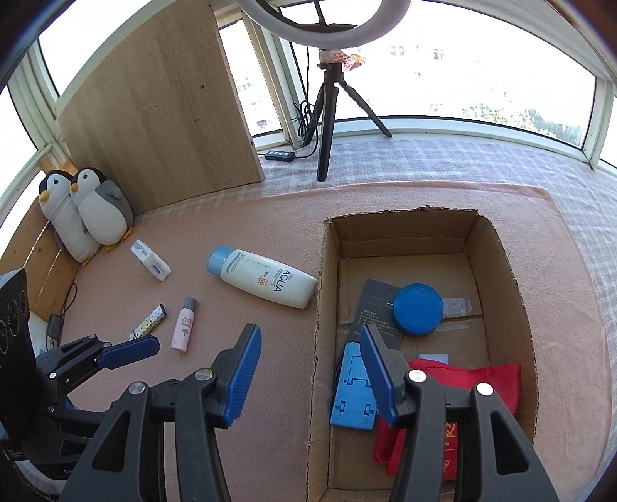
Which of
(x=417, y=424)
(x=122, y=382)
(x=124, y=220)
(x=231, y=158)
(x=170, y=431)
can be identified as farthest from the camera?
(x=124, y=220)

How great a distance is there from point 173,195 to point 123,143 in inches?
7.27

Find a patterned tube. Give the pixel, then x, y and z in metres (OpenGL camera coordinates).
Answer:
(148, 326), at (-0.228, -0.083, -0.274)

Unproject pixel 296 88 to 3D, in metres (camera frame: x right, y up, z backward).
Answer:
(-0.025, 0.337, -0.353)

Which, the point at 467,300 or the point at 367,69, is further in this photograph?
the point at 367,69

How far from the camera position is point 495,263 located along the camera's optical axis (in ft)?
0.57

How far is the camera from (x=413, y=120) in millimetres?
406

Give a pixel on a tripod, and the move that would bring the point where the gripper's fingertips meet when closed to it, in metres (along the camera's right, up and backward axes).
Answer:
(328, 115), offset (0.027, 0.269, -0.180)

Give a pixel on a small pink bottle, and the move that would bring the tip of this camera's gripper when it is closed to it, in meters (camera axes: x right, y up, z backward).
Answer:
[184,324], offset (-0.153, -0.032, -0.126)

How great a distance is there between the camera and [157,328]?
0.28 meters

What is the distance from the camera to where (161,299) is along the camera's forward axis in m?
0.31

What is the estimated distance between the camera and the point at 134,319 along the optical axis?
0.30 meters

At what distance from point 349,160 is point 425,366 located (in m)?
0.35

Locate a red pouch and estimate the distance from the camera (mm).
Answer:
(499, 381), 128 mm

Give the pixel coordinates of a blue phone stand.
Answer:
(353, 393)

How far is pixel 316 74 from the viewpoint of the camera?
345mm

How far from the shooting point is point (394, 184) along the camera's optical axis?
0.32 m

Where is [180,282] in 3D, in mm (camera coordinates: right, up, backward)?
(-192, -22, -316)

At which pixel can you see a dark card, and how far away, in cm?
(376, 309), 22.1 cm

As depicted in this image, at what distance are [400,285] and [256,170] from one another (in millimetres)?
311

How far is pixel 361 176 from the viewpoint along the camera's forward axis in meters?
0.35

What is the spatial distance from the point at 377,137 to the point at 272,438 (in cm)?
51.7

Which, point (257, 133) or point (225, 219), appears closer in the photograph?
point (225, 219)
